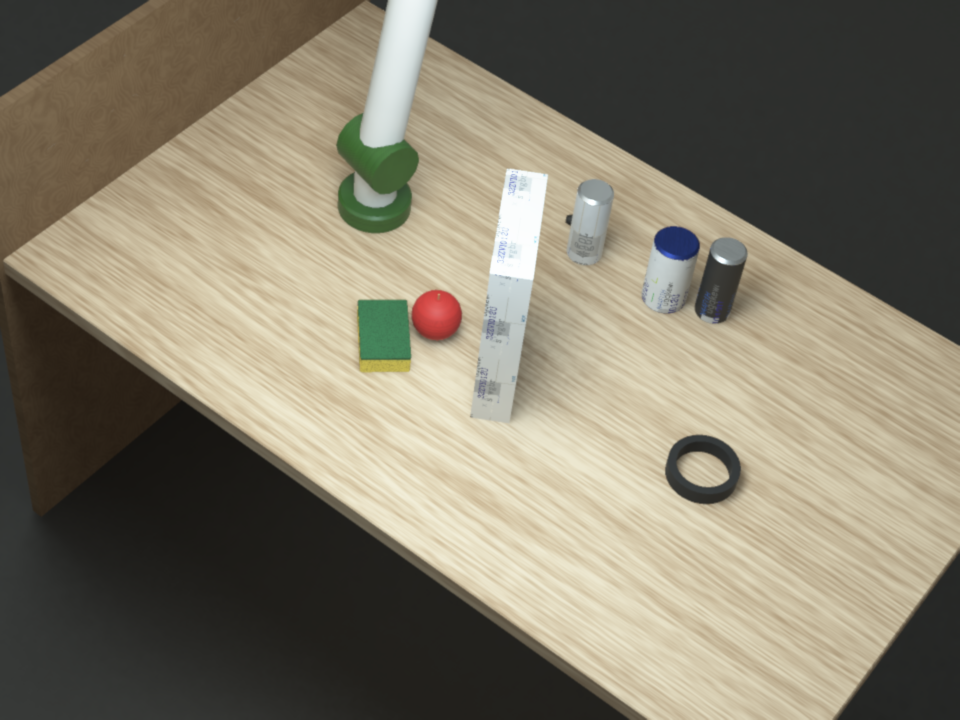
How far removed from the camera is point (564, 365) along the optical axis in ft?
8.277

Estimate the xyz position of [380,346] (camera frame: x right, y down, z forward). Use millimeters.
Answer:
(-137, -19, 2472)

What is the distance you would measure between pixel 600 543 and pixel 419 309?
0.423 m

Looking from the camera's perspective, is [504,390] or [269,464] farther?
[269,464]

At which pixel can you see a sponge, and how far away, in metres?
(383, 335), 2.485 metres

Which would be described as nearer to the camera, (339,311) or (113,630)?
(339,311)

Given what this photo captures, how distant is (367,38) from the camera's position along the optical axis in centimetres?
293.5

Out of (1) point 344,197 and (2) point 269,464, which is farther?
(2) point 269,464

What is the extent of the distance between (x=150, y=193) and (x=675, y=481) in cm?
90.0

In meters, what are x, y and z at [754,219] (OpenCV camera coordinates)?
(0.559, -0.286, 3.644)

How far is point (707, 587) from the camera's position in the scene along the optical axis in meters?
2.305

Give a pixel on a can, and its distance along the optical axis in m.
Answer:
[720, 280], 2.523 m

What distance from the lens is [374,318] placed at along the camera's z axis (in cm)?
250.3

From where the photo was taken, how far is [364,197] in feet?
8.625

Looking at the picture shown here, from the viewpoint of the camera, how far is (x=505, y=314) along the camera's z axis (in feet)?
7.477

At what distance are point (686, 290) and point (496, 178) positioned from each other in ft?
1.211

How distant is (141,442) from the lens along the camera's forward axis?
315.0 centimetres

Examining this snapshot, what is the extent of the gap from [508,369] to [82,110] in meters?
0.717

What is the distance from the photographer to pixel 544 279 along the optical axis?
2.625m
